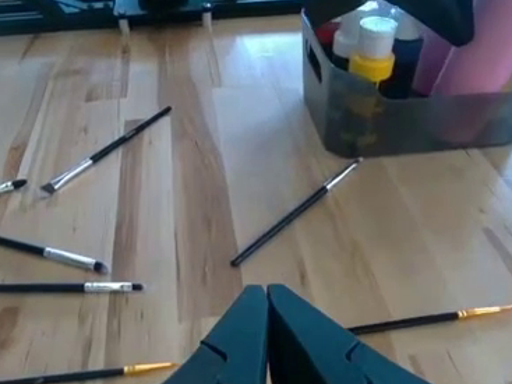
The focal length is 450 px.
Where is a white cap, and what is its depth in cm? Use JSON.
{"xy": [377, 27], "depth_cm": 32.8}
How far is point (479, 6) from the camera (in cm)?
31.7
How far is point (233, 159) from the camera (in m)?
0.39
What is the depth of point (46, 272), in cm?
30.9
